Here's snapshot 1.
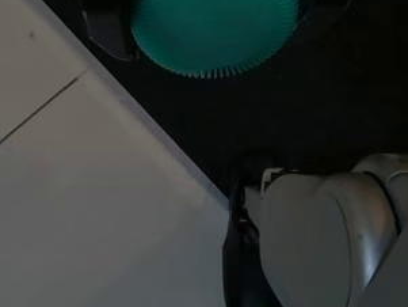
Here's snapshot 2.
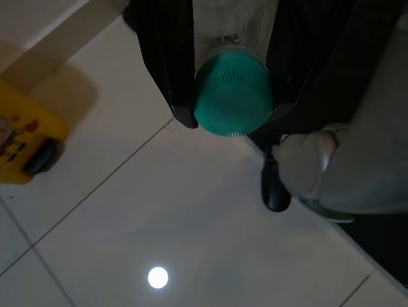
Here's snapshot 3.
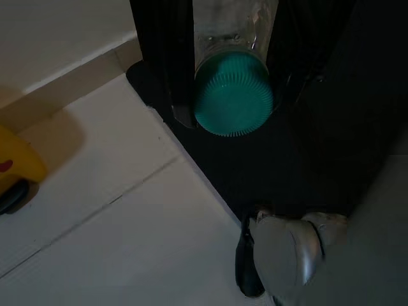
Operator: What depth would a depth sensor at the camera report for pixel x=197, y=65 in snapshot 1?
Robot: It's roughly 9.0 centimeters from the lens.
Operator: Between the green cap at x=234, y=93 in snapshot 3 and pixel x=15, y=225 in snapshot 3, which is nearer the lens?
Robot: The green cap at x=234, y=93 in snapshot 3 is closer.
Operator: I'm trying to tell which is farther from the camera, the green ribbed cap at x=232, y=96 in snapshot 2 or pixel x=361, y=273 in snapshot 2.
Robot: Pixel x=361, y=273 in snapshot 2, I'd say.
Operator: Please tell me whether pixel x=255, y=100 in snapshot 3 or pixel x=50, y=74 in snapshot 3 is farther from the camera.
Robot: Pixel x=50, y=74 in snapshot 3 is more distant.
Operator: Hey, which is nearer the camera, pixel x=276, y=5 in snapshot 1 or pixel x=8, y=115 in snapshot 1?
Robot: The nearer one is pixel x=276, y=5 in snapshot 1.
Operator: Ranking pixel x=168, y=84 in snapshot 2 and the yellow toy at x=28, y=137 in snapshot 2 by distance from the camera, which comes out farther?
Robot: I think the yellow toy at x=28, y=137 in snapshot 2.
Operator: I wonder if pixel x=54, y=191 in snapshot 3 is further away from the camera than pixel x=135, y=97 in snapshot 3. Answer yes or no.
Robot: No
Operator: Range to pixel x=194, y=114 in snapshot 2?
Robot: Looks like 8.6 centimeters.
